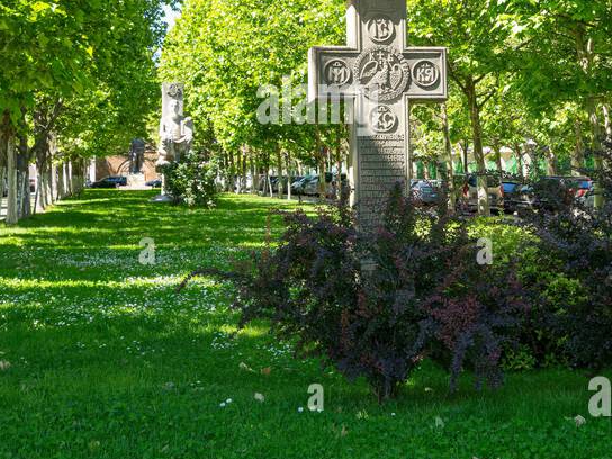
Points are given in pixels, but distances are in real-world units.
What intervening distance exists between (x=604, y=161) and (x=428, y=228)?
156 centimetres

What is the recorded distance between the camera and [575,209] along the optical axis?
8.01 meters

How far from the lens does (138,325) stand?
11.8 m

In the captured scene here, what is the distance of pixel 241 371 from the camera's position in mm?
9182

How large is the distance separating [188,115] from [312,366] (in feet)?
151

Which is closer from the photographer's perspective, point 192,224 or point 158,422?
point 158,422

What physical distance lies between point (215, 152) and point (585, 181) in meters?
57.8

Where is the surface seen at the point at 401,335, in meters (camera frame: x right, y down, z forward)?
(0.71, 0.78, 7.55)

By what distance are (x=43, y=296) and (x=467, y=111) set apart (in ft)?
85.3

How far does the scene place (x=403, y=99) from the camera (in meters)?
10.9

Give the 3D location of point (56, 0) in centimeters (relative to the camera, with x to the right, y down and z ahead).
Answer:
(-414, -380, 1655)

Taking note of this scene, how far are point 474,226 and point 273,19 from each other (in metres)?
31.7

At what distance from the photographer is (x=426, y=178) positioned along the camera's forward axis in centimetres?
1320

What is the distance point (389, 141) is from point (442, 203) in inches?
115

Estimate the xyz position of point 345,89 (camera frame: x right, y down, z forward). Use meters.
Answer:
(0.43, -1.52, 10.85)

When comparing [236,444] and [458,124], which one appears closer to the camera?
[236,444]

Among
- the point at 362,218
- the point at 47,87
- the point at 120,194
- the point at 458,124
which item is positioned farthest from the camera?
the point at 120,194

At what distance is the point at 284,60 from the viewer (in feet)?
126

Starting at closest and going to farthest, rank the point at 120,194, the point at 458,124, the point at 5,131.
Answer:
the point at 5,131 → the point at 458,124 → the point at 120,194

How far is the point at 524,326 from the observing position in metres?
7.93

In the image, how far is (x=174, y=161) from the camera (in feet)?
148

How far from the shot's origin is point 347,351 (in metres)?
7.61

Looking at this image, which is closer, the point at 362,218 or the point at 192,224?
the point at 362,218
